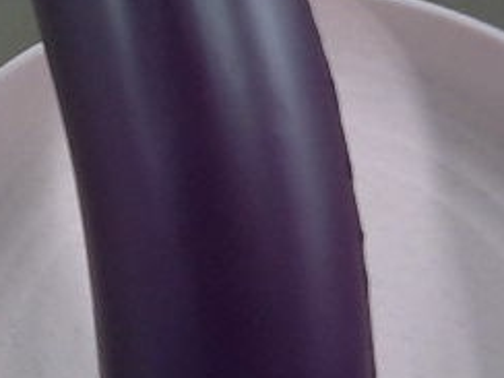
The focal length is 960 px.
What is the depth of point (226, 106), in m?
0.108
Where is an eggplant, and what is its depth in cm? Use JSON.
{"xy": [195, 87], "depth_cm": 10.8}
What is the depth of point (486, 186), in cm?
24.3
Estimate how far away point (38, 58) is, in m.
0.233
